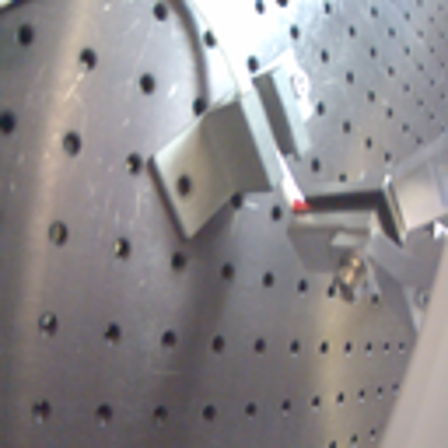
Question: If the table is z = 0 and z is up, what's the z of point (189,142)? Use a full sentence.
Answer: Measured up from the table, point (189,142) is at 0.000 m.

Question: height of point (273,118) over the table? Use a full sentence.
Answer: Point (273,118) is 0.019 m above the table.

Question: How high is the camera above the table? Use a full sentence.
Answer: The camera is 0.133 m above the table.

